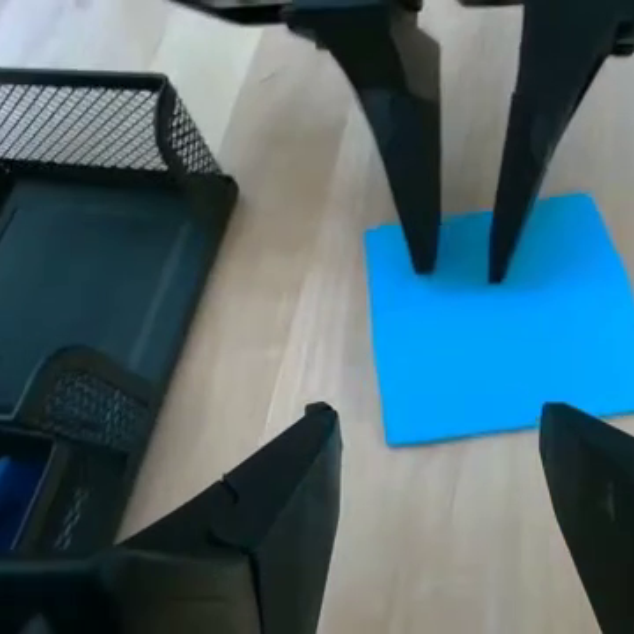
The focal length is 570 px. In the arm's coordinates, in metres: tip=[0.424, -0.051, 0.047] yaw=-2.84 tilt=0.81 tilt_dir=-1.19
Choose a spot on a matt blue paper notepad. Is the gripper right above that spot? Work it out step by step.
Matt blue paper notepad: pixel (508, 321)
Spot straight below the gripper: (439, 479)
Error right in the image ≈ 0.023 m
Error up in the image ≈ 0.046 m
Image right, in the arm's axes = (cos(yaw), sin(yaw)) = (cos(-2.84), sin(-2.84)) = (-0.955, -0.297)
Image up, in the arm's axes = (-sin(yaw), cos(yaw)) = (0.297, -0.955)
Move = error right · image right + error up · image up = 0.023 · (-0.955, -0.297) + 0.046 · (0.297, -0.955) = (-0.008, -0.051) m
Target = tip + move = (0.424, -0.051) + (-0.008, -0.051) = (0.416, -0.102) m
Distance to move = √((-0.008)² + (-0.051)²) = 0.052 m
Lined up (within 0.02 m)? 0.052 ≥ 0.02, so no
